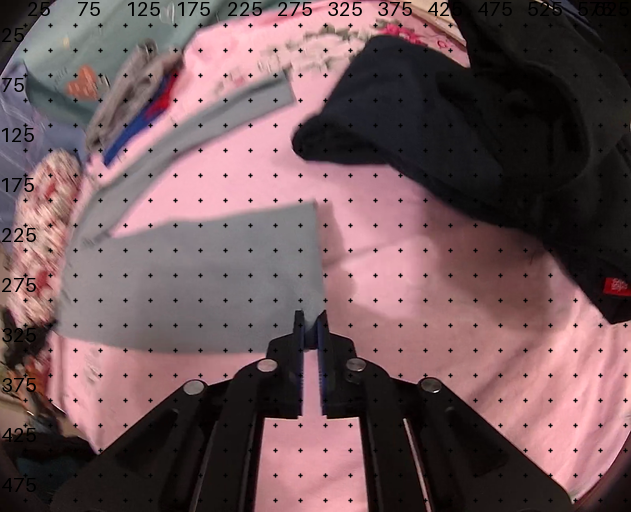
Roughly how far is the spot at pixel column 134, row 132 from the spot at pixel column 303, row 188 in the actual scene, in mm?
My estimate is 432 mm.

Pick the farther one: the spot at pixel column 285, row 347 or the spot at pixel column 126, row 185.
The spot at pixel column 126, row 185 is further away.

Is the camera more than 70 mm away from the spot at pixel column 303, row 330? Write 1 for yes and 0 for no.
1

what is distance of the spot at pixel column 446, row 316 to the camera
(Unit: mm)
Somewhere near 111 mm.

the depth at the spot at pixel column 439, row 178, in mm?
I'd say 112 mm.

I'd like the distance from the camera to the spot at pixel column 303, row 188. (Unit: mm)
It's about 175 mm away.

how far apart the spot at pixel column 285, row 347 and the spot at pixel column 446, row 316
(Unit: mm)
roughly 83 mm

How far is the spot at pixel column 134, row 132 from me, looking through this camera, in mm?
I'd estimate 339 mm.

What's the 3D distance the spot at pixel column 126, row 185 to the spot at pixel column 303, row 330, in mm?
Roughly 399 mm.

